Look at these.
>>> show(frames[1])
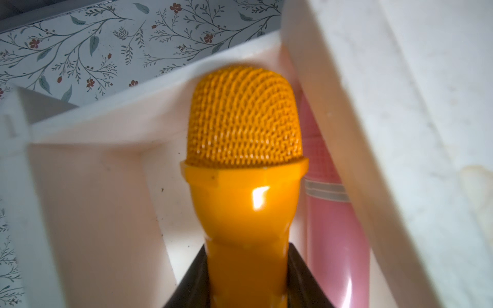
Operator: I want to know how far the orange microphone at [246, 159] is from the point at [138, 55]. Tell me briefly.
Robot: They're about 33.8 cm apart.
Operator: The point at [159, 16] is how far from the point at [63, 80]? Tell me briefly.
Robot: About 18.8 cm, straight-line.
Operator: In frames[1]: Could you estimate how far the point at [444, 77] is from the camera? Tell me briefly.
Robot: Approximately 4.6 cm.
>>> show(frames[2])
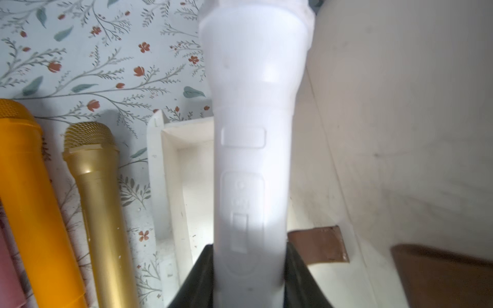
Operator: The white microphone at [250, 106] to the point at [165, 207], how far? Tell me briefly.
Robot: The distance is about 12.9 cm.
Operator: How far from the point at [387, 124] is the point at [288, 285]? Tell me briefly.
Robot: Around 7.0 cm.
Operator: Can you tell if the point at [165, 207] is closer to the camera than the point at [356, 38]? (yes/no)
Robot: no
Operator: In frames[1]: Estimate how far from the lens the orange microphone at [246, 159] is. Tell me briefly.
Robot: Somewhere near 5.9 cm.
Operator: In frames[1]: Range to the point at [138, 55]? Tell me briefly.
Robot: Roughly 29.3 cm.
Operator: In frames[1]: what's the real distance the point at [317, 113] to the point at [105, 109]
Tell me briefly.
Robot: Roughly 7.7 cm in a straight line.
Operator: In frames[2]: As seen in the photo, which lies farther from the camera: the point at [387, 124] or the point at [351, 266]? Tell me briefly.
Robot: The point at [351, 266] is deeper.
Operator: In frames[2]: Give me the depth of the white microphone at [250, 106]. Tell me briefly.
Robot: Depth: 6.6 cm.
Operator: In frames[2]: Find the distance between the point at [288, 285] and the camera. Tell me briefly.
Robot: 6.4 cm, roughly.
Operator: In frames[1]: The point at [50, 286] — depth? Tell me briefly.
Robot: The point at [50, 286] sits about 6.2 cm away.
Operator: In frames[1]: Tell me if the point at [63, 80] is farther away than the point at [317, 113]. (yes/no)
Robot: yes
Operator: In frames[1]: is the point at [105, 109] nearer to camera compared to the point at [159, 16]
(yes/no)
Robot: yes
